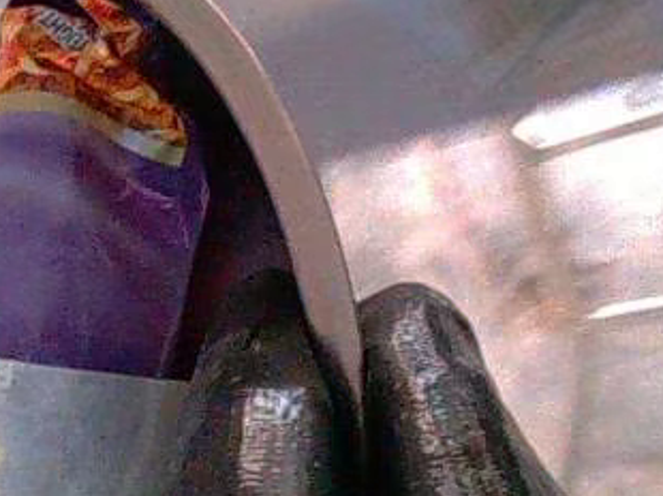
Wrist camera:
Prompt: So how far away from us is the purple packet located at (52, 279) in this picture? Answer in a sentence.
Response: The z-distance from the camera to the purple packet located at (52, 279) is 103 mm.

Prompt: Work out how far the spot at pixel (144, 90) is from the camera's viewpoint. Answer in a sentence.
Response: Seen from the camera, the spot at pixel (144, 90) lies at a depth of 114 mm.

Prompt: What is the depth value of the spot at pixel (232, 332)? Answer in a sentence.
Response: The depth of the spot at pixel (232, 332) is 81 mm.

Prompt: So how far is the spot at pixel (533, 319) from the purple packet located at (52, 279)? Answer in a sentence.
Response: The distance of the spot at pixel (533, 319) from the purple packet located at (52, 279) is about 894 mm.

Prompt: Find the real distance, not the image one, between the spot at pixel (9, 353) and the spot at pixel (18, 492). Answer in a sentence.
Response: The spot at pixel (9, 353) and the spot at pixel (18, 492) sit about 16 mm from each other.

Prompt: Distance between the spot at pixel (99, 298) and the spot at pixel (454, 396) please
Answer in a sentence.
Response: The actual distance between the spot at pixel (99, 298) and the spot at pixel (454, 396) is close to 52 mm.

Prompt: What depth does the camera see the spot at pixel (454, 396) at? Answer in a sentence.
Response: From the look of it, the spot at pixel (454, 396) is 70 mm from the camera.

